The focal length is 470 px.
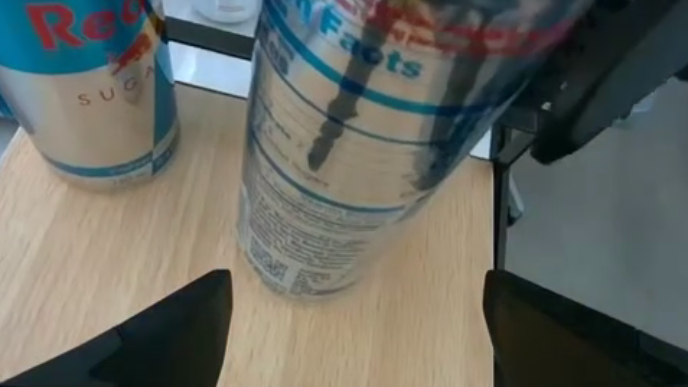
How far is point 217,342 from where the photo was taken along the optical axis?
3.59 inches

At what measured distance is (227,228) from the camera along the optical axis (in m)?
0.17

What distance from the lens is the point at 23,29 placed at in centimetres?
10.1

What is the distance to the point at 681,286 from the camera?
138.6 centimetres

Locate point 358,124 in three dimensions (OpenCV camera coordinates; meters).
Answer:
(0.002, -0.012, 0.083)

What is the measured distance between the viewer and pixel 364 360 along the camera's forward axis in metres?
0.16

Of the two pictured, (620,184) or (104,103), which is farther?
(620,184)

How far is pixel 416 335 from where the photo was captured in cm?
17.0

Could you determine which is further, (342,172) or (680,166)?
(680,166)

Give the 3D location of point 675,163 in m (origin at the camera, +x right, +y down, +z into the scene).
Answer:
(1.106, -0.097, 1.629)

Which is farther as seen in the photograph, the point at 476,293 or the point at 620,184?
the point at 620,184

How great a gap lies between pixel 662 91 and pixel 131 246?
210.3cm

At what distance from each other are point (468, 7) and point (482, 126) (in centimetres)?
3.1

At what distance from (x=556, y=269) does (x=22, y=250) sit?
1.37 meters

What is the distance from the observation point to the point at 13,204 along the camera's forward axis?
15.8cm

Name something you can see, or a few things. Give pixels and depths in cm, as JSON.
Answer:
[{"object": "can", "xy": [382, 130], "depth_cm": 8.3}]

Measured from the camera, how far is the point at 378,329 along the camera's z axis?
0.17 m

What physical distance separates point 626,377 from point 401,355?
10.7 cm
